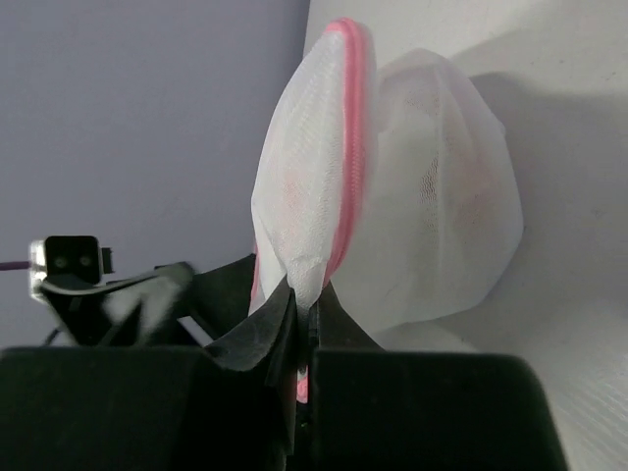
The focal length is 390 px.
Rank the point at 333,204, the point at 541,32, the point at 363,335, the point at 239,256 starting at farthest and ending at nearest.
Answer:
the point at 239,256 > the point at 541,32 > the point at 333,204 > the point at 363,335

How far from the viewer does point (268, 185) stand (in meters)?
0.157

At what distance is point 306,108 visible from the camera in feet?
0.450

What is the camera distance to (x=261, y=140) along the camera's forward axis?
597 mm

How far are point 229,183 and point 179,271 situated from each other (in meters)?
0.408

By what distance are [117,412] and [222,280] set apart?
0.254 metres

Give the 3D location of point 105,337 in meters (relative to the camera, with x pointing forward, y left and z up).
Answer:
(0.230, 0.130, -0.062)

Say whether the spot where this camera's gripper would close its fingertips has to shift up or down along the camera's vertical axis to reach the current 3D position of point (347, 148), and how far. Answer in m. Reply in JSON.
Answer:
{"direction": "up", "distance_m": 0.043}

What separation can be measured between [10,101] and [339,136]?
55.9 cm

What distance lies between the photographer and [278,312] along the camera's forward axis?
3.96 inches

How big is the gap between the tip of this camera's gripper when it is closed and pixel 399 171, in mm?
69

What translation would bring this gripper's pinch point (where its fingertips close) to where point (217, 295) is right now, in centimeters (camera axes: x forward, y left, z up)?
(13.0, 7.0, -2.7)

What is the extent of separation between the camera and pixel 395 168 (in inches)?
7.05

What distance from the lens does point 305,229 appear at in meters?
0.120

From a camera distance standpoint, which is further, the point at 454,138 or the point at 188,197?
the point at 188,197

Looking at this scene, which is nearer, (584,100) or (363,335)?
(363,335)

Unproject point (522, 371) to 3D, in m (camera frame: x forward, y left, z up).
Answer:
(0.033, -0.017, -0.012)

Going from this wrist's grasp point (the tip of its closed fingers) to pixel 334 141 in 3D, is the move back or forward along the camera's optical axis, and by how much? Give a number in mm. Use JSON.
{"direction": "back", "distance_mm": 33}

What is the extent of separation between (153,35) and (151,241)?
0.290 m

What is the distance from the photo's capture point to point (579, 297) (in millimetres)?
158

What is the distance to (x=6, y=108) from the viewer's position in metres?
0.482

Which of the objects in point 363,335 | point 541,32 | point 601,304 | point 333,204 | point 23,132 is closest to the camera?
point 363,335

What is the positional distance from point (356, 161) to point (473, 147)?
93mm

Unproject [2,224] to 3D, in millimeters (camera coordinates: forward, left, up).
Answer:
(511, 429, 12)

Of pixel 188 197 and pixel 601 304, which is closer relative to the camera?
pixel 601 304

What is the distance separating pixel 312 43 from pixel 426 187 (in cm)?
41.2

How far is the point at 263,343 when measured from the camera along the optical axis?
0.079 meters
